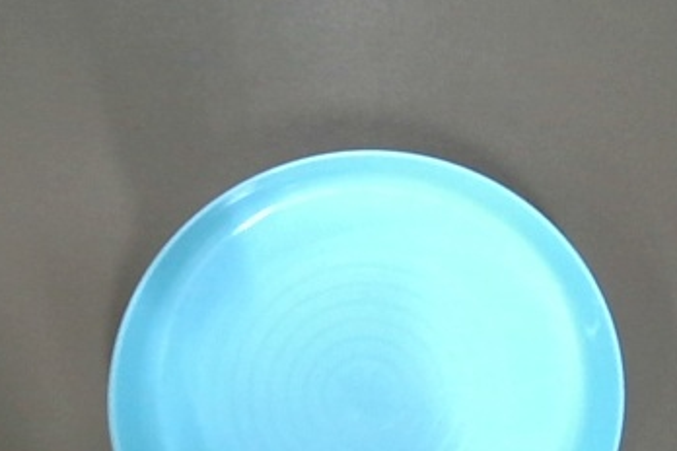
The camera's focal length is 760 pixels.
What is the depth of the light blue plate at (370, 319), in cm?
27.4
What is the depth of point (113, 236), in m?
0.279
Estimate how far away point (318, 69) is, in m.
0.272
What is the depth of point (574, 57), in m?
0.273
